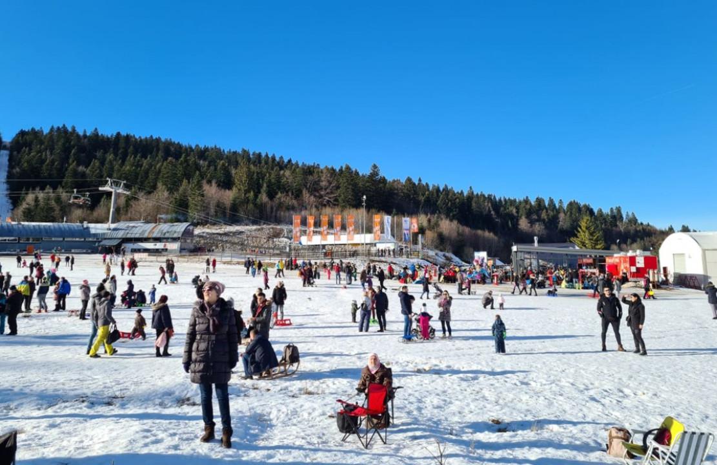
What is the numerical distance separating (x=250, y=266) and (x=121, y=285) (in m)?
11.4

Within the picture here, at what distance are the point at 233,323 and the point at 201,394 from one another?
746mm

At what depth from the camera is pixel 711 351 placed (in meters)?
11.0

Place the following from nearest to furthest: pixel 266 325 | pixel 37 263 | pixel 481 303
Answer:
pixel 266 325
pixel 481 303
pixel 37 263

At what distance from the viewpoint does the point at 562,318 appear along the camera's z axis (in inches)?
636

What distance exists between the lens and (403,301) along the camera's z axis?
444 inches

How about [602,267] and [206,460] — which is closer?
[206,460]

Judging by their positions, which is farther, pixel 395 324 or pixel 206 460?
pixel 395 324

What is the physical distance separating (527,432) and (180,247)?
55125 millimetres

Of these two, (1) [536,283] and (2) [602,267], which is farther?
(2) [602,267]

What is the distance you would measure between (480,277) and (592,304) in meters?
11.5

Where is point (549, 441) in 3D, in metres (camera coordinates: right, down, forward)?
(2.28, 2.49, 4.95)

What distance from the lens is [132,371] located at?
7785 mm

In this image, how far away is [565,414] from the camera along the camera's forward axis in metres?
5.95

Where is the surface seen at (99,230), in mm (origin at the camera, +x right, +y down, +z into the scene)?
(-37356, -233, 59750)

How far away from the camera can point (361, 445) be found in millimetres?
4582

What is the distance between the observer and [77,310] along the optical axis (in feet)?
49.4

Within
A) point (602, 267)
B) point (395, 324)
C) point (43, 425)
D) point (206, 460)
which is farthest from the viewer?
point (602, 267)

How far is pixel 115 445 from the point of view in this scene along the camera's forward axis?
421 cm

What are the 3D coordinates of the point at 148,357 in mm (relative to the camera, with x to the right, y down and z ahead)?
(-4628, 2755, 9133)

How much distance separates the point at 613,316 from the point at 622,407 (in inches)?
181

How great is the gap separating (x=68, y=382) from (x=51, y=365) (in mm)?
1854

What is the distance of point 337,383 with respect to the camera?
7.15 m
